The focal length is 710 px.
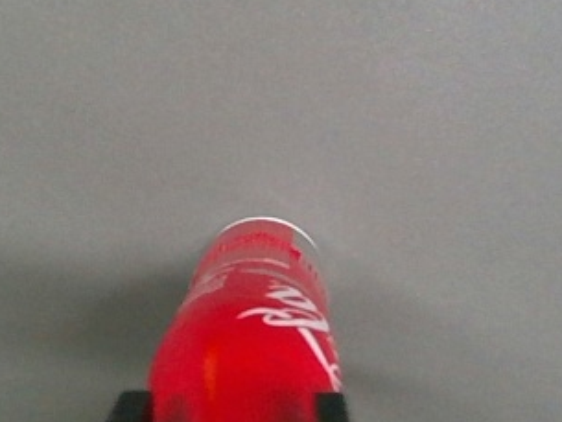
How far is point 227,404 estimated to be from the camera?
147 mm

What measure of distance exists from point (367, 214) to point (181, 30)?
0.340 ft

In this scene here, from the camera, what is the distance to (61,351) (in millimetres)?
300

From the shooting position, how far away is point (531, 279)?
293 millimetres

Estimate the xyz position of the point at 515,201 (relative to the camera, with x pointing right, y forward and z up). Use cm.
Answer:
(9.4, 28.7, 0.4)

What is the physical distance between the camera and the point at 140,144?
0.28 meters

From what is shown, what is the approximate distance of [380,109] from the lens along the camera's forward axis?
0.28m

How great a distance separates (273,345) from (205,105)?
136mm

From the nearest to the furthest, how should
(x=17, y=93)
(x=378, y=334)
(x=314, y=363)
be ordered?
(x=314, y=363), (x=17, y=93), (x=378, y=334)

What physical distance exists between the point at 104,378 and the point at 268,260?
117mm

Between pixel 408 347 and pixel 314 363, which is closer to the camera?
pixel 314 363

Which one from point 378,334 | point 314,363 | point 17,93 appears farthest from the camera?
point 378,334

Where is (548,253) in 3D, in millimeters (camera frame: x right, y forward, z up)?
(109, 291, -17)

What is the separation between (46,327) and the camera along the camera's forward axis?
11.71 inches

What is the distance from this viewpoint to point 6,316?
0.973ft

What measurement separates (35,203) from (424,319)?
0.17 m

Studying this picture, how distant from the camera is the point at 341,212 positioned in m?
0.29

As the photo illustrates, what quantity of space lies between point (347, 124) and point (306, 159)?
2.1 centimetres

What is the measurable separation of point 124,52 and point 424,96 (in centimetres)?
11.9

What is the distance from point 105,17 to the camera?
272 millimetres

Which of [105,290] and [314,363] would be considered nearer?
[314,363]

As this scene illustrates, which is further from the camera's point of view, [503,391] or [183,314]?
[503,391]

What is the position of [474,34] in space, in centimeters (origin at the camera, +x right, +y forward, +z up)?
(7.5, 27.3, 6.9)
